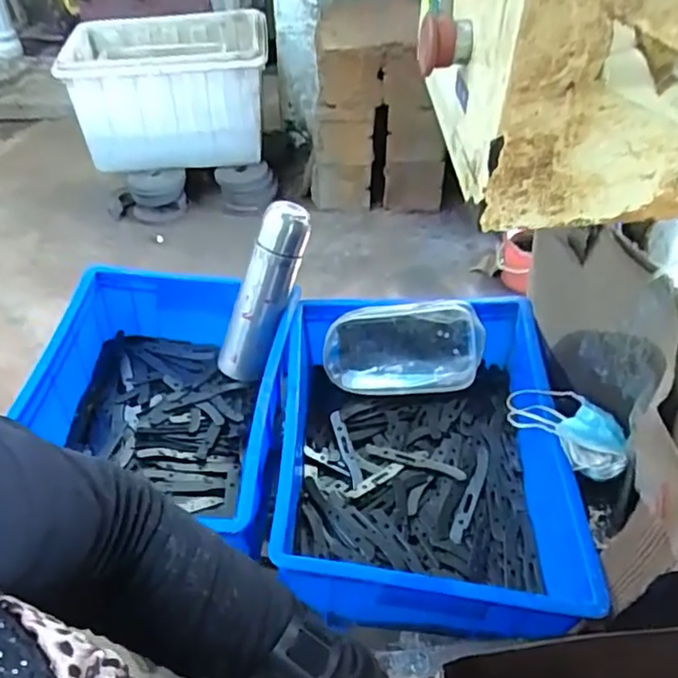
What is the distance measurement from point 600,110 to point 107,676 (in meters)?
0.408

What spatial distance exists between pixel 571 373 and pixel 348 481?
0.911ft

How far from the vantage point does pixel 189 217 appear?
2275 millimetres

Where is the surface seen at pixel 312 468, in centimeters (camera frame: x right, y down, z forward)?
(-3.5, 16.3, 72.7)

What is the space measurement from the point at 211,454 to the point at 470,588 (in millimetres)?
371

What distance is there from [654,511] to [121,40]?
2.214m

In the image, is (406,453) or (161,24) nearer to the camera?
(406,453)

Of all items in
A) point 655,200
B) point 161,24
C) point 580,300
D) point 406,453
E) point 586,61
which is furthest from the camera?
point 161,24

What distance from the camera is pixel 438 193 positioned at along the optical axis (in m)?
2.244

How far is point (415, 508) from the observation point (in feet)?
2.275

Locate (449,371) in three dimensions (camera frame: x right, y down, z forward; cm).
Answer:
(13.6, 4.7, 78.5)

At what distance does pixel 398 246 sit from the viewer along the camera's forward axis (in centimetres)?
209.6

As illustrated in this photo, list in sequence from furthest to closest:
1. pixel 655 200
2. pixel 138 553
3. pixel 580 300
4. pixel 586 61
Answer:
pixel 580 300
pixel 655 200
pixel 586 61
pixel 138 553

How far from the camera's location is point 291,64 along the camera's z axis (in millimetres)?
2521

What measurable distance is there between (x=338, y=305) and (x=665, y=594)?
48.4 cm

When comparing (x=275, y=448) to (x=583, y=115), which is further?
(x=275, y=448)

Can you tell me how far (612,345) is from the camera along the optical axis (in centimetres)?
60.5

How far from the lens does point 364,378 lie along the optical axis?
80.7cm

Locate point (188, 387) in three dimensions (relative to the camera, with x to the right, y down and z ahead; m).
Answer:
(-0.212, 0.071, 0.825)

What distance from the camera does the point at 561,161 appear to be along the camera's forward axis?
42.3cm

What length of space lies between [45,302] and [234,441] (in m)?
1.519

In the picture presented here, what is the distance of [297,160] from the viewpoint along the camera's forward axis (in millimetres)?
2704
